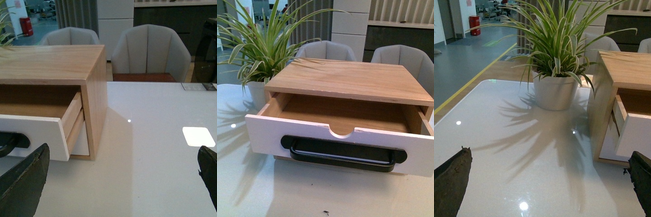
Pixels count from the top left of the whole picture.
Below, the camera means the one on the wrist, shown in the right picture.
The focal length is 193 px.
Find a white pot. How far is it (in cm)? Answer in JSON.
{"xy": [555, 89], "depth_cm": 62.3}
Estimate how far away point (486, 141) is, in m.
0.539
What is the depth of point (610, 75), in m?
0.389
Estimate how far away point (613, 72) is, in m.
0.406
